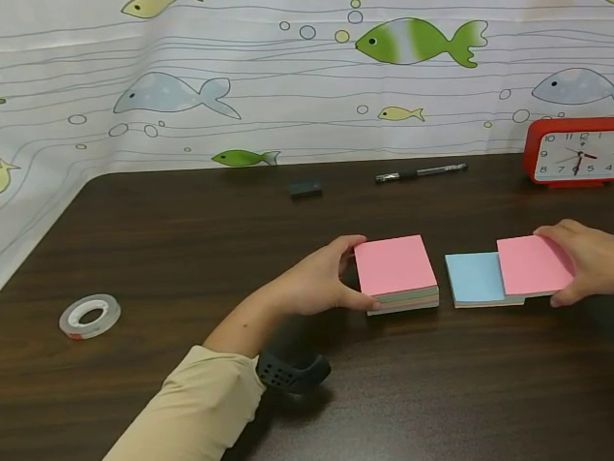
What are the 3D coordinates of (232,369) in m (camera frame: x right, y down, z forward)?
(-0.052, 0.112, 0.367)

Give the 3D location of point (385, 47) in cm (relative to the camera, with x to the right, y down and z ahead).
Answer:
(10.0, -26.5, 55.5)

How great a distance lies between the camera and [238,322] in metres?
0.398

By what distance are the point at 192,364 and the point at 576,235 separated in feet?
1.197

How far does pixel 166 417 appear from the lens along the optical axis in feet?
1.161

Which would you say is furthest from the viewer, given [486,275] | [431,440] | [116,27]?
[116,27]

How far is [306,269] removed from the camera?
1.423 ft

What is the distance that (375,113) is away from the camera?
0.644 meters

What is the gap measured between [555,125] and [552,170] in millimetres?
77

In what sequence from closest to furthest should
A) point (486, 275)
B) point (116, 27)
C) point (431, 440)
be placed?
point (431, 440) → point (486, 275) → point (116, 27)

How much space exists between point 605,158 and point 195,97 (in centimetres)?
59.1

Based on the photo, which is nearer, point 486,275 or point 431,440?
point 431,440

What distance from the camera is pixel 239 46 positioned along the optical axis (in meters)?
0.568

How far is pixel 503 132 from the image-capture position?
66.1 cm

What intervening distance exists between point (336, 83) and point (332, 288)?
1.104 feet

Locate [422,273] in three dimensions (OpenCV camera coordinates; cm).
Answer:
(12.1, 5.0, 46.8)

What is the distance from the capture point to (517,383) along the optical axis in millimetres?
398

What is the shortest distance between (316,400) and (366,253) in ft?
0.526

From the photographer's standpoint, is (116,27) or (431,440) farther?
(116,27)

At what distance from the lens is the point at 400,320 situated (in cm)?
48.0

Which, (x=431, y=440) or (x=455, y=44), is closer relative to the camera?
(x=431, y=440)

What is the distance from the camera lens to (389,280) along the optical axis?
451 millimetres

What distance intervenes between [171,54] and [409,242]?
1.316 feet
